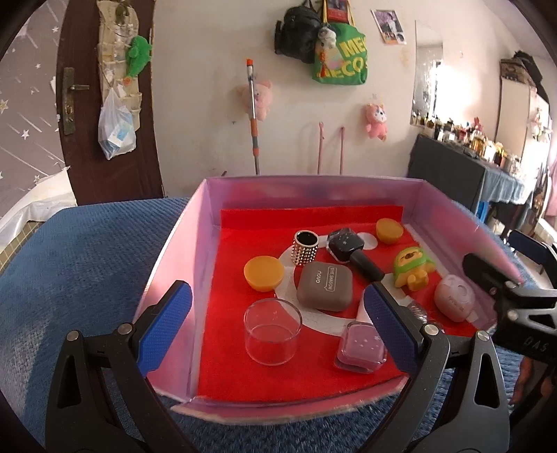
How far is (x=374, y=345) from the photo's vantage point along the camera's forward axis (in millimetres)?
122

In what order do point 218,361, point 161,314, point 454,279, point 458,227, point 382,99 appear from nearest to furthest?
point 161,314 → point 218,361 → point 454,279 → point 458,227 → point 382,99

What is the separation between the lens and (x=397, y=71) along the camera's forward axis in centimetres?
100.2

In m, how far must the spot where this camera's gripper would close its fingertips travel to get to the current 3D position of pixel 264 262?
0.069

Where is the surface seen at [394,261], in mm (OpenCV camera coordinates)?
(123, 41, 199)

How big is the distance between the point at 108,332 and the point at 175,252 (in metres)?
0.110

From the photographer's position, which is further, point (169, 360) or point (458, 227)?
point (458, 227)

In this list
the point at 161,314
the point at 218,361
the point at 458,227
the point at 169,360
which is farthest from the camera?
the point at 458,227

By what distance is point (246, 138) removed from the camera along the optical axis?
1226 mm

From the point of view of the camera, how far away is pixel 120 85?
62.3cm

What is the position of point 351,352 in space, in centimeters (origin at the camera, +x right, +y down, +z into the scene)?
(5.1, 8.8, 12.0)

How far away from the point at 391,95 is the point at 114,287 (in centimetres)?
161.0

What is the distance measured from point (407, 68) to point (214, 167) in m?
1.508

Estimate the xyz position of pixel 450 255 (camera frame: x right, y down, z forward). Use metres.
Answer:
(0.232, 0.043, 0.215)

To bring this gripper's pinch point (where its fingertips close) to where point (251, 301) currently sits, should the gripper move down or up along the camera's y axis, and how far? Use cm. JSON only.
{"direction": "down", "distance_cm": 3.5}

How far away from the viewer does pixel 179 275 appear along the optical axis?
0.148 metres

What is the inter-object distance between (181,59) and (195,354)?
4.582ft

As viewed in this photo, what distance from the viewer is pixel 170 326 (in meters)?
0.082

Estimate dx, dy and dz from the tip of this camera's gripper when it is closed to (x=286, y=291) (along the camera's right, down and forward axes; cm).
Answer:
(1.0, 2.8, 6.1)

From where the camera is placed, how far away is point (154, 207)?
315 mm

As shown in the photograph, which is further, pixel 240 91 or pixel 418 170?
pixel 418 170

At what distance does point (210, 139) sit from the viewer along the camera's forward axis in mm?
1211

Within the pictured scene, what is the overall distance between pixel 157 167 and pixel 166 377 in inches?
56.24

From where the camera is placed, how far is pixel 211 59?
929 millimetres

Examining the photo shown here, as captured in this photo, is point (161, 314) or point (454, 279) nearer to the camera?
point (161, 314)

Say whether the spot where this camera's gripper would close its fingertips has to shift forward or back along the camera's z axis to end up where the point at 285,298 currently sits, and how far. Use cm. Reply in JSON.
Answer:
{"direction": "forward", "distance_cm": 5.5}

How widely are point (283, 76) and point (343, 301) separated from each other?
4.096ft
